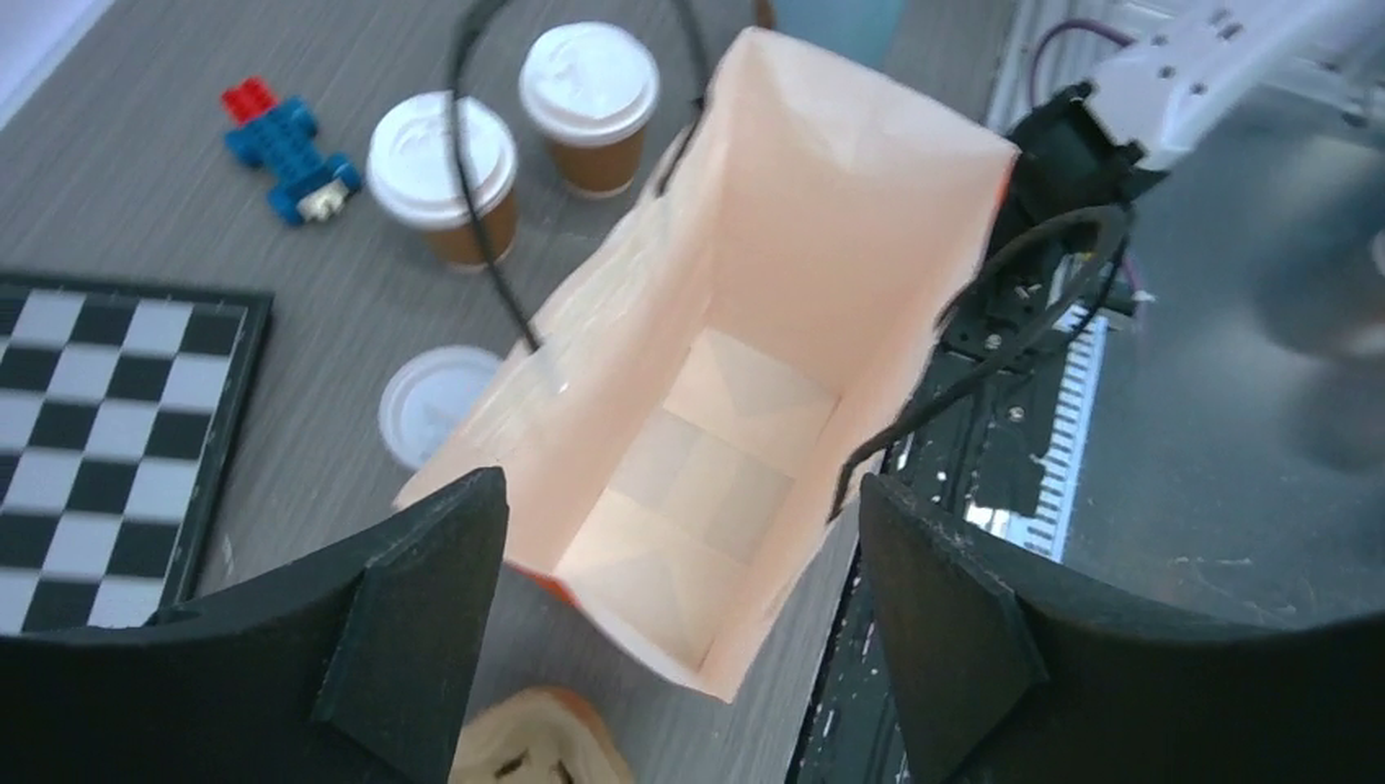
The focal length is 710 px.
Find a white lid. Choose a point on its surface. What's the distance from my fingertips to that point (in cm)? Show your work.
Where the fingertips would meet: at (680, 481), depth ~ 14.9 cm
White lid: at (588, 74), depth ~ 45.5 cm
Ahead = object depth - fingertip depth = 45.5 - 14.9 = 30.6 cm
Right of the fingertips ~ -6.4 cm
Down from the fingertips ~ -22.7 cm
Distance = sqrt(ahead**2 + right**2 + down**2) = sqrt(30.6**2 + (-6.4)**2 + (-22.7)**2) = 38.6 cm
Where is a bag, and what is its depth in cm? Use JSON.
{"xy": [729, 360], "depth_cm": 50.6}
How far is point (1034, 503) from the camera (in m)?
0.481
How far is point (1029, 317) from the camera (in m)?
0.517
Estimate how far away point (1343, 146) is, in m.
0.598
